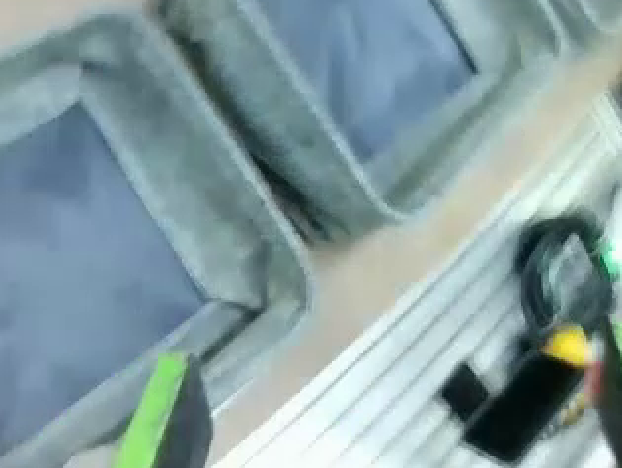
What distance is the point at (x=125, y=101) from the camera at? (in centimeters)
Its depth is about 44.5 cm.
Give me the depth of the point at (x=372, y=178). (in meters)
About 0.547 m.
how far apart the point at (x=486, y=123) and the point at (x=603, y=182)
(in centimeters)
Roughly 48.5 cm in a straight line.
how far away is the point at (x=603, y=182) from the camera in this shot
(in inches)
37.0 in, roughly.
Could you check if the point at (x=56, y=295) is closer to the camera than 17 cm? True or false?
False
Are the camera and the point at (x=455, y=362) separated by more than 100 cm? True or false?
False
